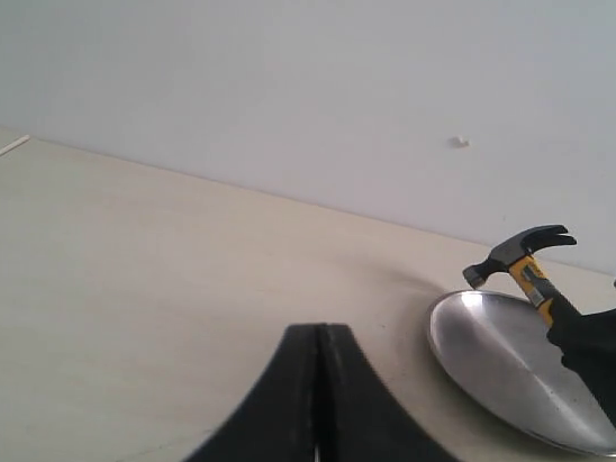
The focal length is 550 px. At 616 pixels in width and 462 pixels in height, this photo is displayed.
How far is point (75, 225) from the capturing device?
56.3cm

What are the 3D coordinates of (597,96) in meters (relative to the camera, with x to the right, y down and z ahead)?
(0.341, -0.159, 0.649)

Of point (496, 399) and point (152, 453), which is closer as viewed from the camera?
point (152, 453)

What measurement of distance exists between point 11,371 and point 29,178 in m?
0.32

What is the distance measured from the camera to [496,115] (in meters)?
0.67

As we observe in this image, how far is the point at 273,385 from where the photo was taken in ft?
0.29

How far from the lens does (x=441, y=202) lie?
2.405 ft

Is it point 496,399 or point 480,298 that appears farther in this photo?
point 480,298

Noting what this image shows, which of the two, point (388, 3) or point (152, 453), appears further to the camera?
point (388, 3)

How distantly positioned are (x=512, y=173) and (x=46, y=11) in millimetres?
596

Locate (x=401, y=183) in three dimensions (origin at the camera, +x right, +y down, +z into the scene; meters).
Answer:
(0.123, -0.062, 0.723)

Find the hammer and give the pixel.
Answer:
(526, 265)

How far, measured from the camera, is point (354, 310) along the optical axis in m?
0.53

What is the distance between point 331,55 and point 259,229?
0.22m

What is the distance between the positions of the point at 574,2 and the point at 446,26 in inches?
5.41

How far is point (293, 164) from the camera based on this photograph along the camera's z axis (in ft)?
2.37

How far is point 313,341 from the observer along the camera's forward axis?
10.6 cm

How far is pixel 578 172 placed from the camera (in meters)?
0.70
